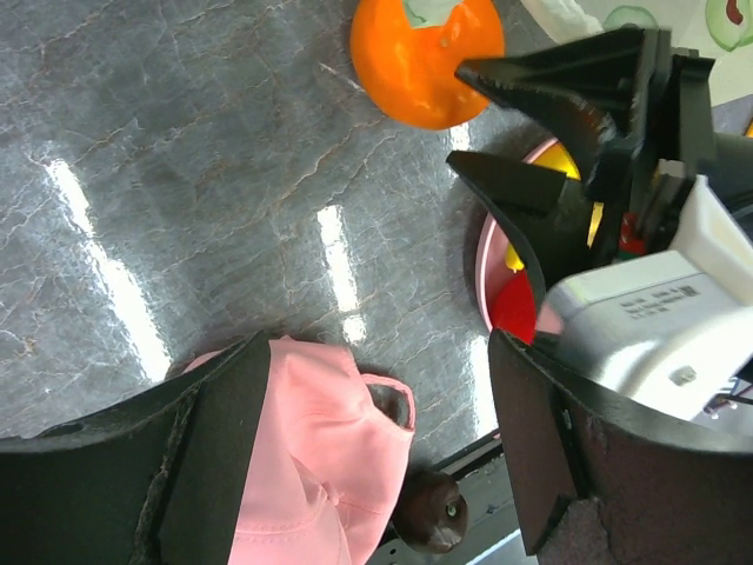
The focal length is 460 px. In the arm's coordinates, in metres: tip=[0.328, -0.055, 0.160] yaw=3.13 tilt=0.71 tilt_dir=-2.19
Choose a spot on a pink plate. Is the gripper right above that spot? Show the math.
Pink plate: at (492, 273)
Going straight down, the gripper lands at: (270, 247)
Error right in the image: about 0.161 m
Error up in the image: about -0.035 m
Image right, in the arm's axes = (cos(yaw), sin(yaw)) = (cos(3.13), sin(3.13)) = (-1.000, 0.012)
Image up, in the arm's axes = (-sin(yaw), cos(yaw)) = (-0.012, -1.000)
Move = error right * image right + error up * image up = 0.161 * (-1.000, 0.012) + (-0.035) * (-0.012, -1.000) = (-0.161, 0.037) m
New position = tip + move = (0.328, -0.055) + (-0.161, 0.037) = (0.167, -0.018) m
Length of the move = sqrt((-0.161)^2 + 0.037^2) = 0.165 m
Lined up (within 0.02 m)? 0.165 >= 0.02, so no
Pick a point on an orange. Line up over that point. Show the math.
Orange: at (406, 65)
Going straight down, the gripper lands at: (270, 247)
Error right in the image: about 0.063 m
Error up in the image: about 0.097 m
Image right, in the arm's axes = (cos(yaw), sin(yaw)) = (cos(3.13), sin(3.13)) = (-1.000, 0.012)
Image up, in the arm's axes = (-sin(yaw), cos(yaw)) = (-0.012, -1.000)
Move = error right * image right + error up * image up = 0.063 * (-1.000, 0.012) + 0.097 * (-0.012, -1.000) = (-0.064, -0.096) m
New position = tip + move = (0.328, -0.055) + (-0.064, -0.096) = (0.264, -0.151) m
Length of the move = sqrt((-0.064)^2 + (-0.096)^2) = 0.115 m
Lined up before moving (within 0.02 m)? 0.115 >= 0.02, so no
